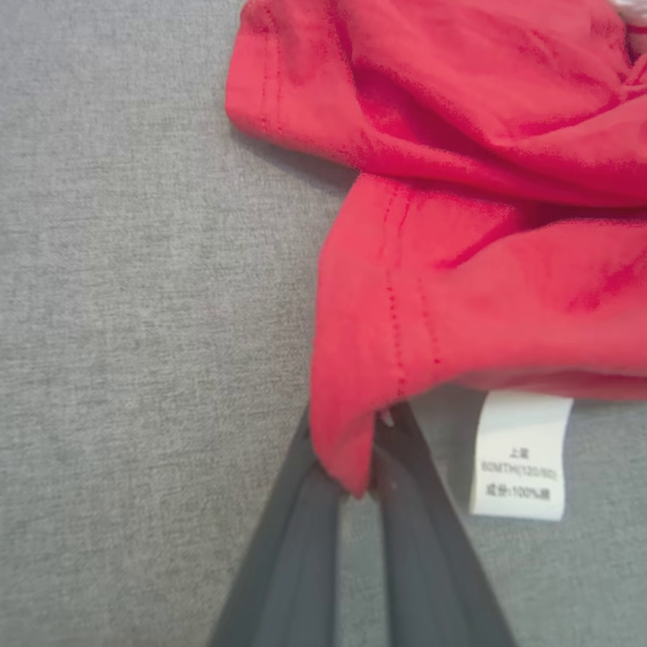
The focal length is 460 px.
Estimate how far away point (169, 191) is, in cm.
14.0
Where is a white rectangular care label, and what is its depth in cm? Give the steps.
Location: (521, 455)
Edges: (516, 518), (525, 393)
Size in pixels = √((525 - 516)² + (518 - 393)²) = 125 px
Real size ≈ 3.0 cm
Distance from the camera = focal length · real size / size in pixels = 460 · 3.0 / 125 = 11.0 cm
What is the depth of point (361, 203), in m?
0.133
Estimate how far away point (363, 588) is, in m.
0.113
